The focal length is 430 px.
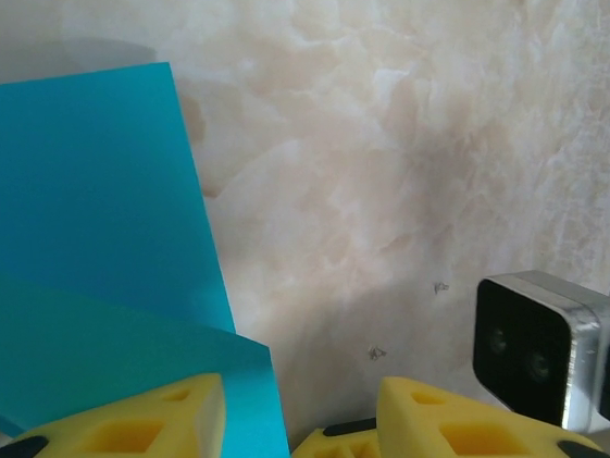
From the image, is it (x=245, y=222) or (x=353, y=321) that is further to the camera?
(x=353, y=321)

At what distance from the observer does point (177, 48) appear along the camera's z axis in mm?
100

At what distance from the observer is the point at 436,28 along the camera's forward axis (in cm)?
17.3

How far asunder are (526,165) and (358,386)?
7.05 inches

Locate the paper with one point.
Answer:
(78, 215)

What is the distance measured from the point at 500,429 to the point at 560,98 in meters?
0.286

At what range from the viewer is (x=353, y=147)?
14.9 cm

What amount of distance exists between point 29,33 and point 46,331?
0.181 ft

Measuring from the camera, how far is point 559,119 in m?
0.293

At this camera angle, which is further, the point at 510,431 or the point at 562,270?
the point at 562,270

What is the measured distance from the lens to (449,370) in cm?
23.5

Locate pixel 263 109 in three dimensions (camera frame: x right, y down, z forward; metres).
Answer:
(-0.012, -0.033, 0.120)

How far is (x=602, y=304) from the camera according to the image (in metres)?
0.124

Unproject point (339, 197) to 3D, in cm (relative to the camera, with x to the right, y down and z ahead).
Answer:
(1.2, -1.1, 14.8)

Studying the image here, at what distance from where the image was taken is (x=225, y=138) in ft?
0.370

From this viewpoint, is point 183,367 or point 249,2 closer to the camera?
point 183,367

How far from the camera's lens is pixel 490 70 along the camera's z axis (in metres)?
0.211
